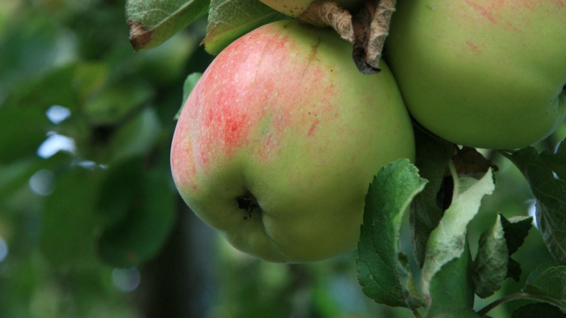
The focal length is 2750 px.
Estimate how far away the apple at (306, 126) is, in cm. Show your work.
Opposite edges: (351, 45), (224, 235)
Real size: about 7.1 cm
Size in the image = sqrt((351 - 224)^2 + (235 - 45)^2) = 229 px
Depth = focal length * real size / size in the image = 2750 * 7.1 / 229 = 85.3 cm
